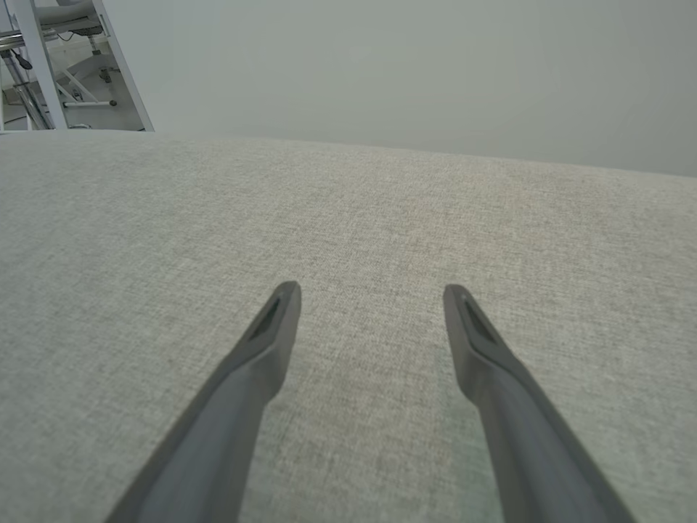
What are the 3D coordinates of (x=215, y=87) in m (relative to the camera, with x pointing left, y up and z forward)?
(0.220, 0.289, 0.590)

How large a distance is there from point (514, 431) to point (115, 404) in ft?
0.375

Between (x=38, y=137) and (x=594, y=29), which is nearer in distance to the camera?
(x=594, y=29)

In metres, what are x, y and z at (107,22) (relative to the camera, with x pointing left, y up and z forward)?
(0.420, 0.416, 0.607)

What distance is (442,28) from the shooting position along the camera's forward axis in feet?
1.298

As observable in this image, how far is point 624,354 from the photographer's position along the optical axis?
0.109 m

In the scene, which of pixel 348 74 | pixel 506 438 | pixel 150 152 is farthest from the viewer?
pixel 348 74

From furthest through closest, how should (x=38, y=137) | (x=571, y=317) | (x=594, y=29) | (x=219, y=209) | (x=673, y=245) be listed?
(x=38, y=137) > (x=594, y=29) > (x=219, y=209) > (x=673, y=245) > (x=571, y=317)

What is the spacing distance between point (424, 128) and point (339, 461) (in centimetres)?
46.0

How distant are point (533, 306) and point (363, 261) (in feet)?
0.226

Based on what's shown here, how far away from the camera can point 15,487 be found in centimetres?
9.5

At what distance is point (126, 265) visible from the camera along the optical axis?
0.167m

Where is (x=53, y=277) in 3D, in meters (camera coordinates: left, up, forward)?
(0.138, -0.007, 0.165)

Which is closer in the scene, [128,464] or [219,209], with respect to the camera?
[128,464]

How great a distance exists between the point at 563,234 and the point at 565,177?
0.238ft

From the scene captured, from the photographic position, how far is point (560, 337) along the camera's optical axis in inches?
4.58

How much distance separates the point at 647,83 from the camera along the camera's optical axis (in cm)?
34.3

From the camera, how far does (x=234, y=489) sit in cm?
6.3

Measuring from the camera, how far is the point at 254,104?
576 mm

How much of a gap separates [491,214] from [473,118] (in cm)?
31.6

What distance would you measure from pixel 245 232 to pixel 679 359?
0.179 meters

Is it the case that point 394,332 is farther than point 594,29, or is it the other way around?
point 594,29

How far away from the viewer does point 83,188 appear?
0.243 meters
